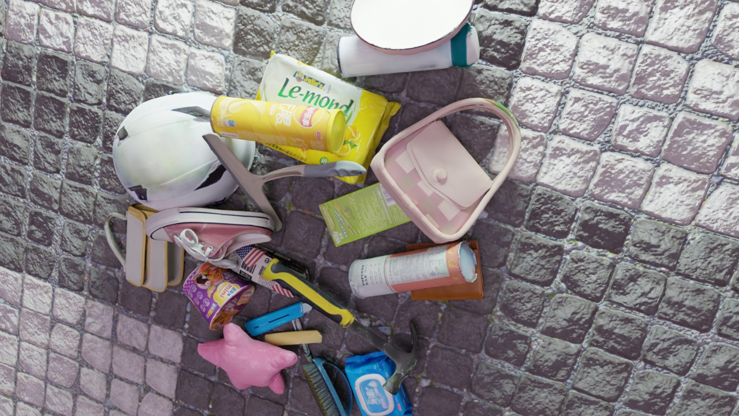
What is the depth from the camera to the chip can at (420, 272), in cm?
90.3
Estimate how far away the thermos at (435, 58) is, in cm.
85.8
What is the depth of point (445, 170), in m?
0.82
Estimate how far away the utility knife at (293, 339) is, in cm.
103.9
